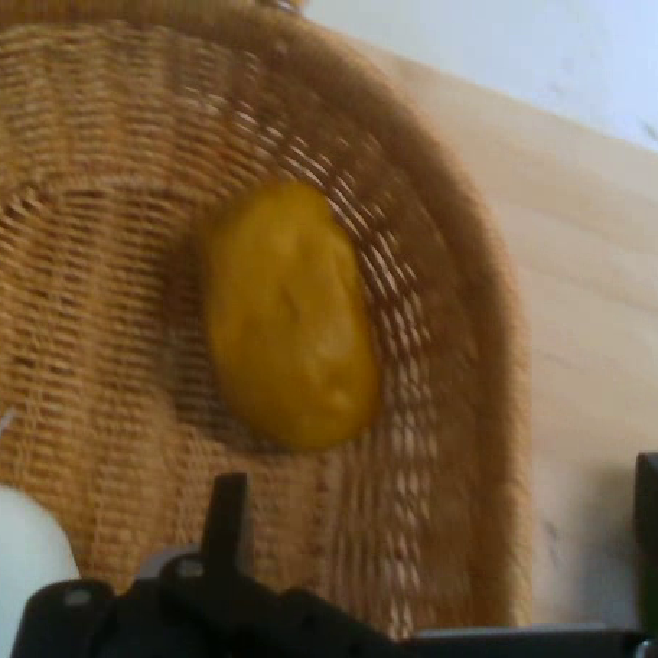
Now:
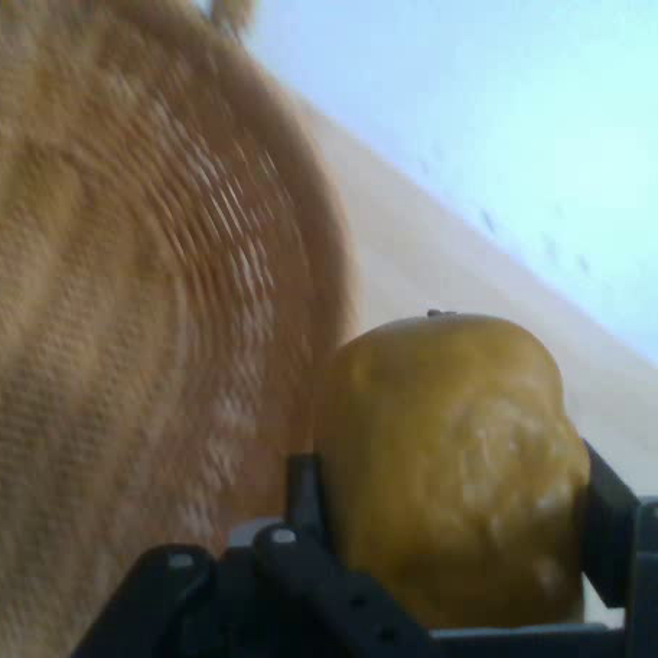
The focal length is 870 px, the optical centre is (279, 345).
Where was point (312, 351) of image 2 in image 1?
[472, 339]
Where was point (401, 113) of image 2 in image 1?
[519, 39]
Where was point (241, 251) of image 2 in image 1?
[373, 248]
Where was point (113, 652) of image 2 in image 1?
on the gripper
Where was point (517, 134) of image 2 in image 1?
out of view
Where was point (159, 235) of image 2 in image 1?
hidden
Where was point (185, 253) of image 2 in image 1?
hidden
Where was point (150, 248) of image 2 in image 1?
hidden
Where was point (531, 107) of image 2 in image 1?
out of view
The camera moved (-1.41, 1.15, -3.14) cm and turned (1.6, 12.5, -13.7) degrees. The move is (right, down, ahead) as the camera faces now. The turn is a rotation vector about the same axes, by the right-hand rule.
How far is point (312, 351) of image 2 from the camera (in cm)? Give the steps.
Match in image 1: (472, 339)
Lens distortion: small
Corrected for the turn = (472, 339) rotated by (-1.6, -12.5, 13.7) degrees = (274, 386)
Disparity in x = 274 - 312 = -38 px
Pixels from centre = 274 - 279 = -5 px
Depth = (focal length × move right - pixels from centre × move ahead) / disparity = (870 × (-1.41) - (-5) × (-3.14)) / (-38) = (-1226.7 - 15.7) / (-38) = -1242.4 / (-38) = 32.7 cm
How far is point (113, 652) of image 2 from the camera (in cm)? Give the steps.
Match in image 1: it moves with the camera, so can't triangulate
Depth ≈ 10.9 cm
